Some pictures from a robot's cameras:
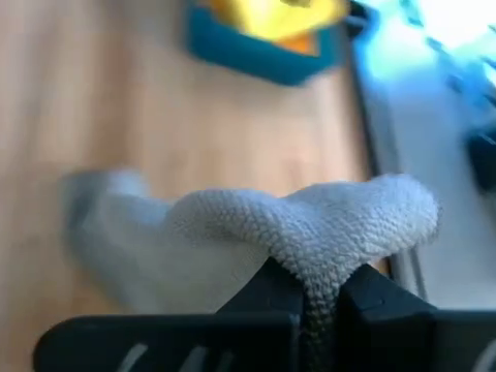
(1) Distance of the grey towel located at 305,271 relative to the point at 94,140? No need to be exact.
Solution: Around 11 in, point to point.
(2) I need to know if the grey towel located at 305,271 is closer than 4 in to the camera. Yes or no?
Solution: Yes.
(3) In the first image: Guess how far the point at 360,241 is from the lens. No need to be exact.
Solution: It's about 3 in away.
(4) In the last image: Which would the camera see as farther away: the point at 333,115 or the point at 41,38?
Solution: The point at 333,115 is further away.
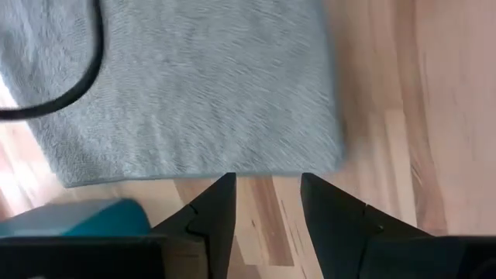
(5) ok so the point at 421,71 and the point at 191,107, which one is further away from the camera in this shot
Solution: The more distant is the point at 191,107.
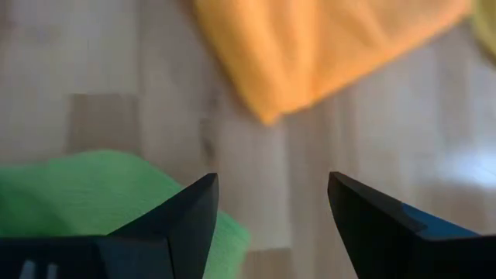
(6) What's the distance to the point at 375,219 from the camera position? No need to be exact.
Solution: It's 3 in away.
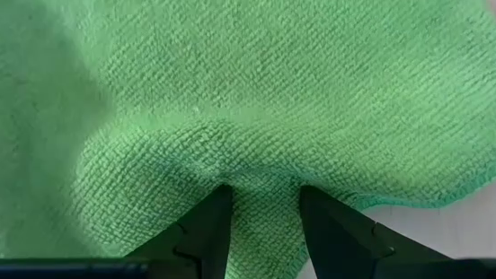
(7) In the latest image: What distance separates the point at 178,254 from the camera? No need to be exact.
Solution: I'd say 2 in.
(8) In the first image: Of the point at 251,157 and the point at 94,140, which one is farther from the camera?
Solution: The point at 251,157, it's more distant.
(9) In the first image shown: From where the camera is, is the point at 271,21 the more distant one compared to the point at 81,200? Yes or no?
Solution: Yes.
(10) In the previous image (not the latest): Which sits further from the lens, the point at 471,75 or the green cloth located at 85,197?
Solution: The point at 471,75 is farther.
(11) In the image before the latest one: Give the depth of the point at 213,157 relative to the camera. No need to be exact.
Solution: Roughly 6 in.
